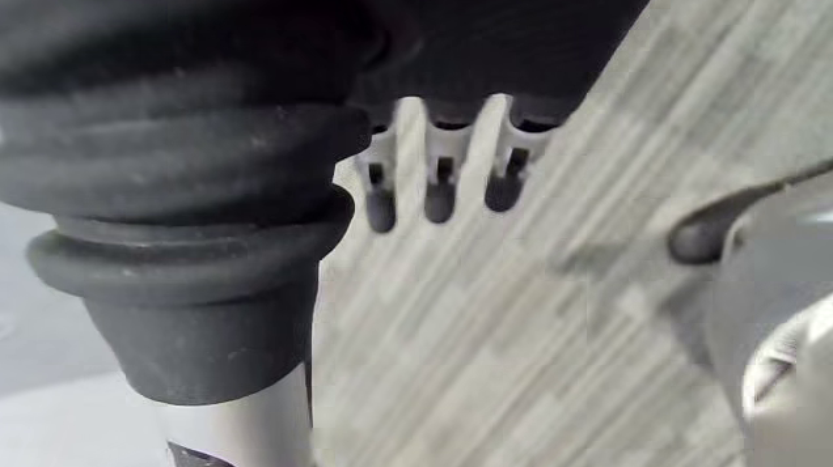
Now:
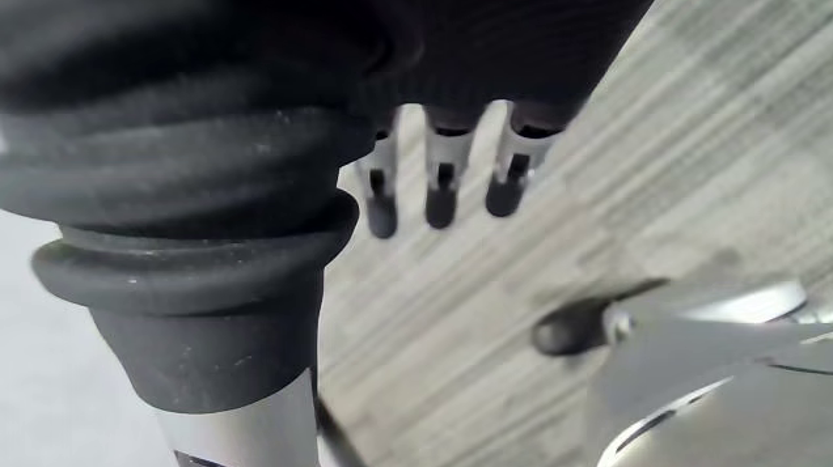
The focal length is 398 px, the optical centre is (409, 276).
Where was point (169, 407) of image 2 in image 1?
on the gripper
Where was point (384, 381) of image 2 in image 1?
[431, 463]
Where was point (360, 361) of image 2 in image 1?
[403, 448]
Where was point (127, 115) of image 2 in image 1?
on the gripper
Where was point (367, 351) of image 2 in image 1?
[407, 436]
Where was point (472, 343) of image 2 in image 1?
[507, 408]
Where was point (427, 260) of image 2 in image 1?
[441, 336]
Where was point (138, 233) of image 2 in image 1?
on the gripper
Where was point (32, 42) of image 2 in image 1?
on the gripper
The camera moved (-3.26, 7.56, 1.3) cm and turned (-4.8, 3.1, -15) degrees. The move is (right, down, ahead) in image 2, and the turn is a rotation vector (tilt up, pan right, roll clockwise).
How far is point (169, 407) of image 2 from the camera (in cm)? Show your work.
In image 1: it moves with the camera, so can't triangulate
Estimated depth ≈ 6.5 cm
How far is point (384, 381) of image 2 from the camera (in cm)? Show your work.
In image 1: (431, 463)
Lens distortion: small
Corrected for the turn = (431, 463) rotated by (4.8, -3.1, 15) degrees = (366, 421)
Disparity in y = 421 − 381 = 40 px
Pixels from centre = 421 − 276 = 145 px
Depth = (focal length × move down − pixels from centre × move ahead) ÷ disparity = (398 × 7.56 − 145 × 1.3) ÷ 40 = (3008.88 − 188.5) ÷ 40 = 2820.38 ÷ 40 = 70.5 cm
